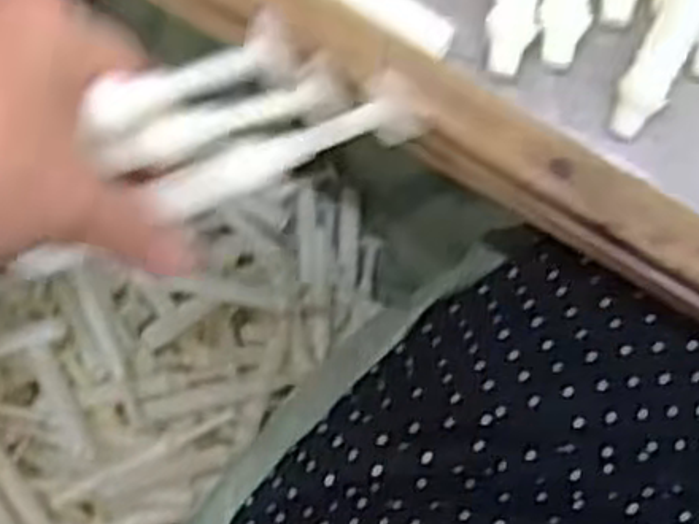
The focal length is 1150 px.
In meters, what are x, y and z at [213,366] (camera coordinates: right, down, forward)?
(-0.091, 0.071, 0.779)

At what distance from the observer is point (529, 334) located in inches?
17.92

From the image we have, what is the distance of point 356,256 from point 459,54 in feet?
1.525

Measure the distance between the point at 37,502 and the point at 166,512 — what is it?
0.082 metres

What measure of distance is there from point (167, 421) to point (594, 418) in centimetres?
38.3

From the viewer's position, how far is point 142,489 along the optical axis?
2.403 ft

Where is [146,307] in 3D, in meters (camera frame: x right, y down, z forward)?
(-0.131, 0.031, 0.761)

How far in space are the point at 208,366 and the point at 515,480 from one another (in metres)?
0.404

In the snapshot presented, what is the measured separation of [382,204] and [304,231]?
2.36 inches

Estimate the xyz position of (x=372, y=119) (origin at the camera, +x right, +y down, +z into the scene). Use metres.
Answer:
(0.007, -0.038, 0.316)

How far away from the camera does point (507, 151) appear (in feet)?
1.117

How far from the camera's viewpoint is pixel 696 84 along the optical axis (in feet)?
1.174

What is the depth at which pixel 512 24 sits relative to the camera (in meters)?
0.356

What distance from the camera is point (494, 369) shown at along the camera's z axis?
0.450 metres

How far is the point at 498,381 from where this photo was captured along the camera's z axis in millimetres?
444

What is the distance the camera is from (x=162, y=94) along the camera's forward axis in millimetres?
307

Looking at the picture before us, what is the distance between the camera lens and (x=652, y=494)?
0.418m
